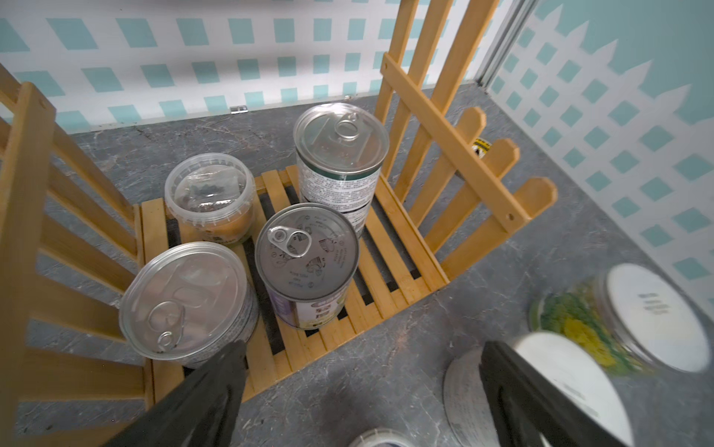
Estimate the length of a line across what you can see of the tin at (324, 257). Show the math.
Physical size: about 7.1 cm
Edge pixels: (264, 283), (358, 243)
Size in the image = sqrt((358 - 264)^2 + (283 - 243)^2) = 102 px
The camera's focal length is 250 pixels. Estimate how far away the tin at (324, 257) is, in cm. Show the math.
Distance from the camera = focal length * physical size / size in the image = 250 * 7.1 / 102 = 17.4 cm
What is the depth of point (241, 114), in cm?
39.0
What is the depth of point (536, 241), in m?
0.363
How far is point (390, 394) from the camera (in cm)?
23.2
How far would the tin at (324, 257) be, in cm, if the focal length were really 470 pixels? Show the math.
Distance from the camera = focal length * physical size / size in the image = 470 * 7.1 / 102 = 32.7 cm
